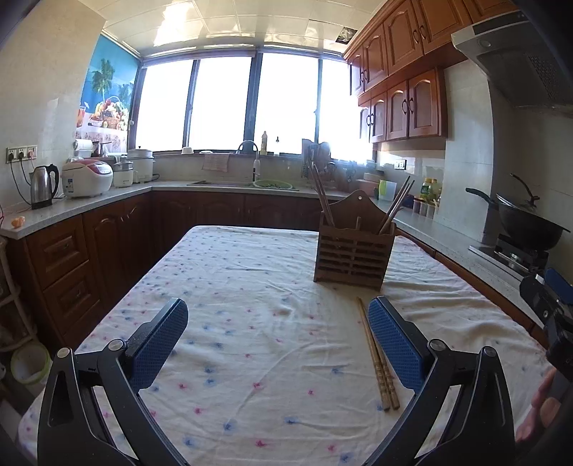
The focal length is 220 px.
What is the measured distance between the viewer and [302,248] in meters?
0.596

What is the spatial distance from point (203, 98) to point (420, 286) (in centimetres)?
238.4

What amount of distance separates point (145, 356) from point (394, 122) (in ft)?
5.553

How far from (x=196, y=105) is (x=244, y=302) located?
227.4 cm

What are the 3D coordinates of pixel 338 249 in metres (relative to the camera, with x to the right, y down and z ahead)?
(0.119, 0.026, 0.404)

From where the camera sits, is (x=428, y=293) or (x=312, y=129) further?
(x=312, y=129)

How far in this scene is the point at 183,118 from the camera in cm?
192.1

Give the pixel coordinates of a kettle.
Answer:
[43,186]

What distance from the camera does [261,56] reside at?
1.743 metres

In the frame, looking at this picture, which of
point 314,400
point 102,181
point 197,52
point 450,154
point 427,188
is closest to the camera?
point 314,400

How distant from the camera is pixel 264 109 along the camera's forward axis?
1949 millimetres

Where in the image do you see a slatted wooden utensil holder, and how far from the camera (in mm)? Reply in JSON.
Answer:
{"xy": [353, 256], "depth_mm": 398}

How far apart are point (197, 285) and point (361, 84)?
6.346 ft

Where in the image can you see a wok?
(526,224)

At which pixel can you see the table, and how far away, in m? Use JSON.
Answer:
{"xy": [251, 287], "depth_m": 0.387}

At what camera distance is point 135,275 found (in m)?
1.259

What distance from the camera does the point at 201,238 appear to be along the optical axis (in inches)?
24.07

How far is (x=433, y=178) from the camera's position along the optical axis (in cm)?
119.1

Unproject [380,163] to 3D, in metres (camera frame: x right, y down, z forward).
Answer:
(1.086, -0.748, 2.027)

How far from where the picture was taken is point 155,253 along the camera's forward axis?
5.134ft
